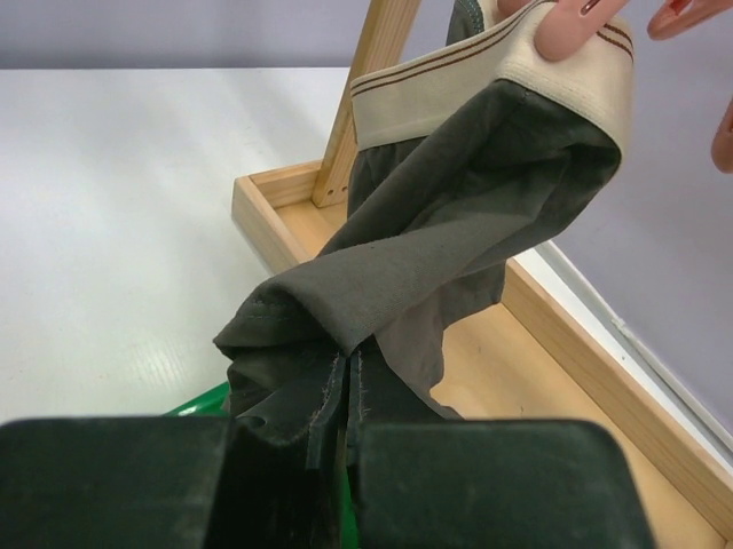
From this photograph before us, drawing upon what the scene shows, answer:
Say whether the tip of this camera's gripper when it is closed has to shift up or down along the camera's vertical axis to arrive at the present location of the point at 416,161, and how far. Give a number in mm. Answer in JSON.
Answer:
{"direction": "up", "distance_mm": 63}

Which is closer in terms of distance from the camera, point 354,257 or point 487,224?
point 354,257

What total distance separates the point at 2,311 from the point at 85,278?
0.06 meters

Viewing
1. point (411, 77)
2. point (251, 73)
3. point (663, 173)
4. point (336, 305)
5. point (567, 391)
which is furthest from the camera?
point (251, 73)

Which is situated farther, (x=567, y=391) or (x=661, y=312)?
(x=661, y=312)

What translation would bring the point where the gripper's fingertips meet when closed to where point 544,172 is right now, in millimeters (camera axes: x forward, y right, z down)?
(15, 69, -58)

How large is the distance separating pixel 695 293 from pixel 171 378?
578 millimetres

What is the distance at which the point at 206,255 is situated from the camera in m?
0.46

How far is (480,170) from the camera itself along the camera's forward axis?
171 mm

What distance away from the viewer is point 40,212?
43.3 cm

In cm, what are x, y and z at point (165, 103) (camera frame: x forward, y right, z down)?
(59.4, -26.9, -23.1)

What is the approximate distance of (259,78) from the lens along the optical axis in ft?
2.29

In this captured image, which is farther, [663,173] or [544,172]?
[663,173]

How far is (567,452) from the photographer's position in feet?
0.11

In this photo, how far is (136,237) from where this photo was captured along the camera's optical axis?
1.472 ft

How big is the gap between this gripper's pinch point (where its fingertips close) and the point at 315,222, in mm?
395

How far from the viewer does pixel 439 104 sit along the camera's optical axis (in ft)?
0.63

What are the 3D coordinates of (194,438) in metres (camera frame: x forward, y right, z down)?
(0.033, -0.013, 0.012)

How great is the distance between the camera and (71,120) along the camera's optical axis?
523 millimetres

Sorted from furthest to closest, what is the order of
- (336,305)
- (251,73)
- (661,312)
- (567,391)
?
(251,73), (661,312), (567,391), (336,305)

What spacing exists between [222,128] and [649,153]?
0.54 meters

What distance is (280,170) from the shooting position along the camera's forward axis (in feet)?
1.63

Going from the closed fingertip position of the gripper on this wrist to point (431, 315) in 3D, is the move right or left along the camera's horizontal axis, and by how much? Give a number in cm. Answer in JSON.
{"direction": "right", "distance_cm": 2.8}

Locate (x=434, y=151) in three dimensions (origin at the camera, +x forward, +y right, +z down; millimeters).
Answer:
(167, 24, -47)

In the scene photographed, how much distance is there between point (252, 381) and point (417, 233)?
75 millimetres

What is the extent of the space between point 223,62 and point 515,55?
67.6cm

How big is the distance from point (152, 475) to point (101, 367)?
390mm
